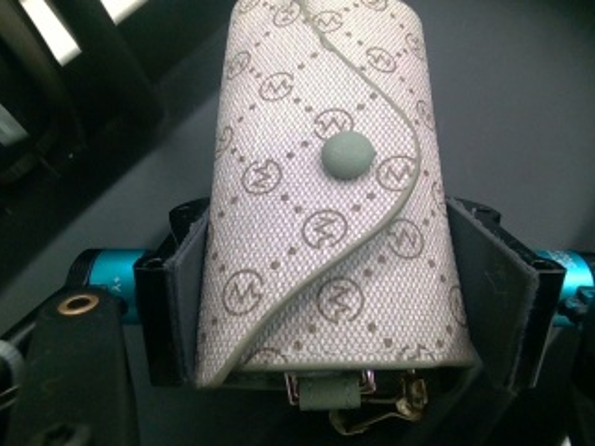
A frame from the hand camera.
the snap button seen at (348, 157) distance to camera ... 7.1 cm
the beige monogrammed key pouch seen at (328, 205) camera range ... 6.9 cm
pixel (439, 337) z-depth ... 6.7 cm
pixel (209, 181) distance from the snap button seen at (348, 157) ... 7.3 cm
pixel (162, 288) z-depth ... 6.2 cm
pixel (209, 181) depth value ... 13.3 cm
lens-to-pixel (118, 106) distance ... 13.5 cm
